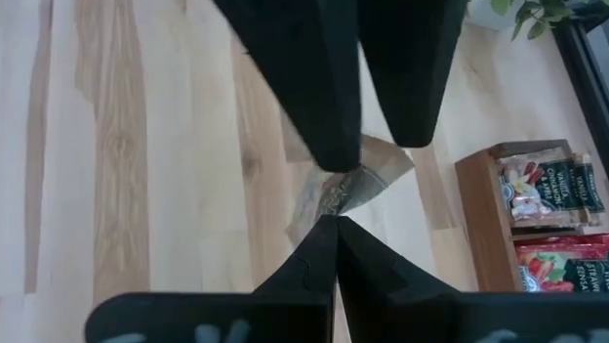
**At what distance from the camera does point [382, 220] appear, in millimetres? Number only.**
310

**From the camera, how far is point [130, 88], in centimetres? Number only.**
31.2

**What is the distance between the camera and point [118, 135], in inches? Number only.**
11.8

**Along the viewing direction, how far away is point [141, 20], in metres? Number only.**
0.333

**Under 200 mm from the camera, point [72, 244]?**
No

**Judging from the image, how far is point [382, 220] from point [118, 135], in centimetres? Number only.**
26.6

